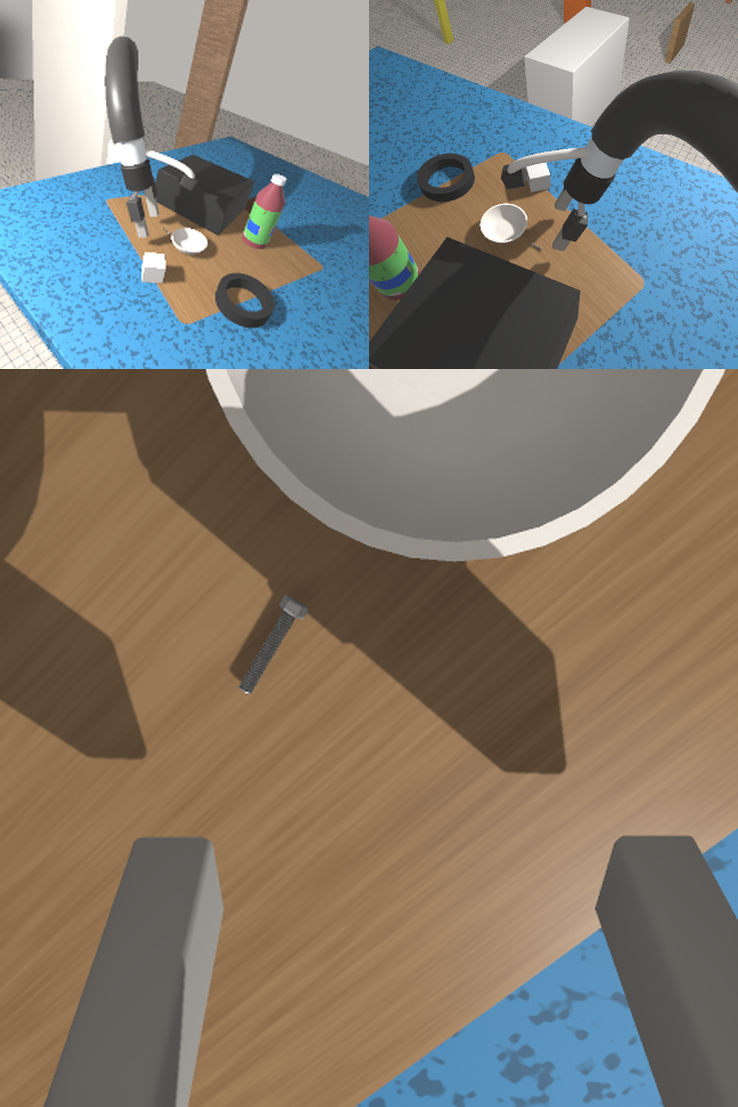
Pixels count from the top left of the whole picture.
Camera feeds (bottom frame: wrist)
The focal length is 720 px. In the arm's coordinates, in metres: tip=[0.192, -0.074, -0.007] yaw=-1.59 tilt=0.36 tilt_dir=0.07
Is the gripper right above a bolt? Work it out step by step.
Bolt: pixel (274, 642)
Going straight down, the gripper lands at: (405, 819)
Gap right in the picture ≈ -0.026 m
Gap up in the picture ≈ 0.039 m
Picture right, in the arm's axes = (cos(yaw), sin(yaw)) = (cos(-1.59), sin(-1.59)) = (-0.019, -1.000)
Picture up, in the arm's axes = (-sin(yaw), cos(yaw)) = (1.000, -0.019)
Move = gap right * picture right + gap up * picture up = -0.026 * (-0.019, -1.000) + 0.039 * (1.000, -0.019) = (0.039, 0.025) m
Goal = tip + move = (0.192, -0.074) + (0.039, 0.025) = (0.231, -0.049) m
Distance to move = sqrt(0.039^2 + 0.025^2) = 0.046 m
Lined up (within 0.02 m)? 0.046 >= 0.02, so no
